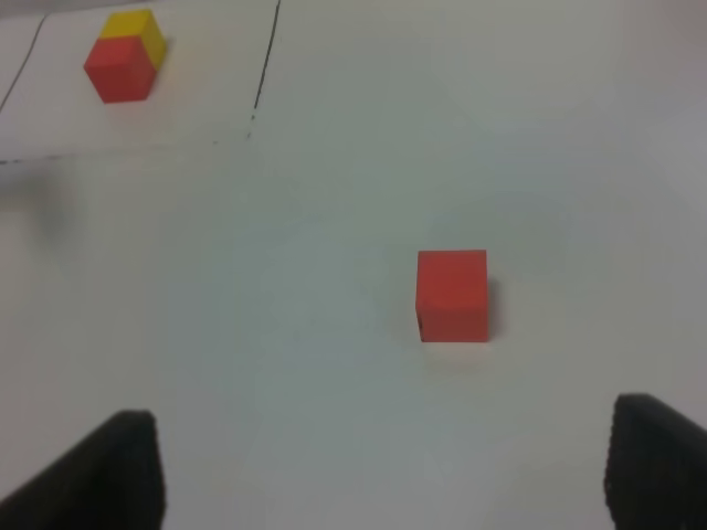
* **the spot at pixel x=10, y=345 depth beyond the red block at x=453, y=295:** 7 cm
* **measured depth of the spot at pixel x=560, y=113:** 51 cm
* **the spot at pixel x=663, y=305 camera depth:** 40 cm
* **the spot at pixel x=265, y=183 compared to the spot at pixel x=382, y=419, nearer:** The spot at pixel x=382, y=419
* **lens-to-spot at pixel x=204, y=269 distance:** 46 cm
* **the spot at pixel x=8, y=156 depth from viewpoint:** 57 cm
